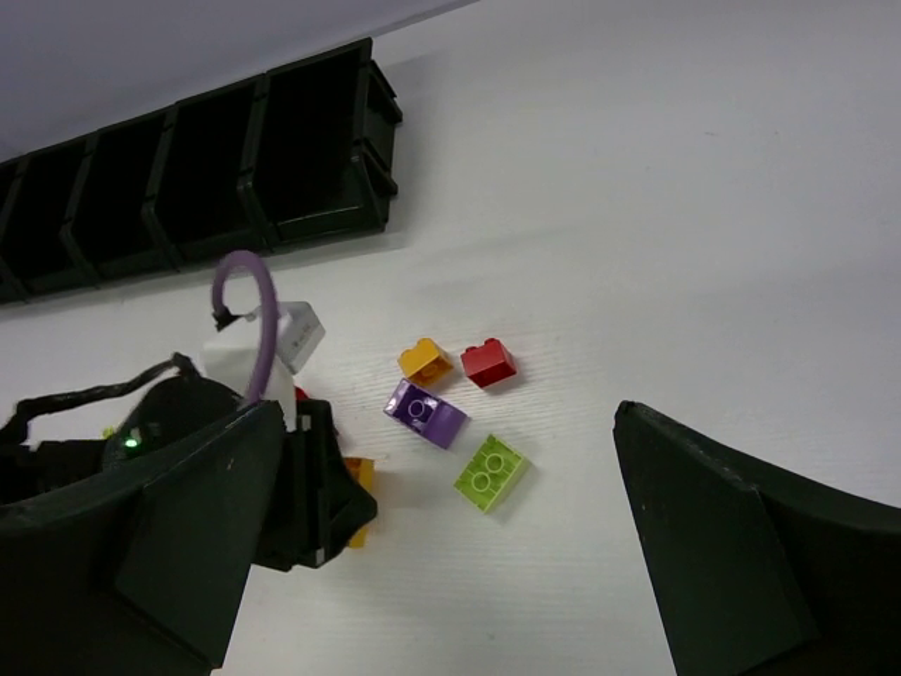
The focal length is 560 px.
Q1. How broad is the lime green brick at 496,468? (Unit: inches) Digits only.
A1. 1.3

Q2. Looking at the picture, what's the actual width of the purple brick at 417,409? (Unit: inches) Digits only.
A2. 1.3

Q3. Can you estimate how long the purple brick at 417,409 is? (Unit: inches) Digits only.
A3. 2.3

